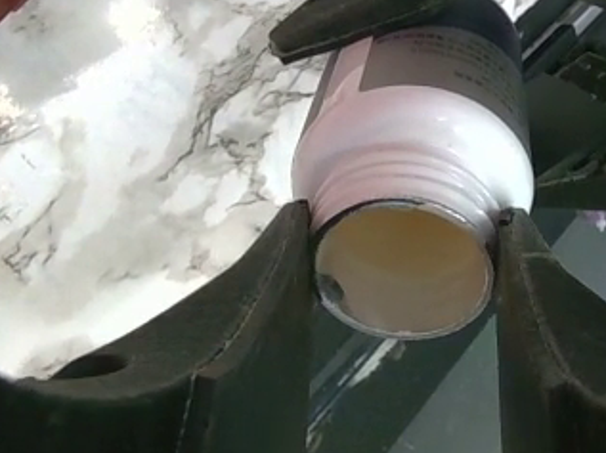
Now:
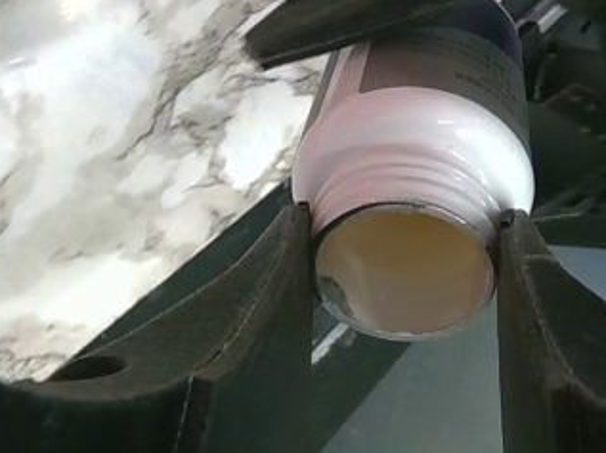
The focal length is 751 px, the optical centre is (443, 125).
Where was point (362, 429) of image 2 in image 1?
[417, 443]
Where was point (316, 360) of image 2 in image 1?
[366, 374]
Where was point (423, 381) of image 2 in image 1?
[476, 393]
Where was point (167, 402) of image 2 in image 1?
on the gripper
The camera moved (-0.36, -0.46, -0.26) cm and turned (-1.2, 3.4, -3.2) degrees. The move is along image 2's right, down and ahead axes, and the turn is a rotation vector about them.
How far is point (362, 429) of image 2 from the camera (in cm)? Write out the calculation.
Same point in image 1: (417, 443)
Lens distortion: small
Without the rotation = (417, 443) rotated by (1.2, -3.4, 3.2) degrees = (355, 423)
Disparity in x = 355 - 362 = -7 px, too small to triangulate
Depth: about 45.1 cm
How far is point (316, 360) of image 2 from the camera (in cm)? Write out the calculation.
Same point in image 1: (366, 374)
Lens distortion: small
Without the rotation = (366, 374) rotated by (1.2, -3.4, 3.2) degrees = (308, 353)
Disparity in x = 308 - 316 = -8 px, too small to triangulate
Depth: about 40.8 cm
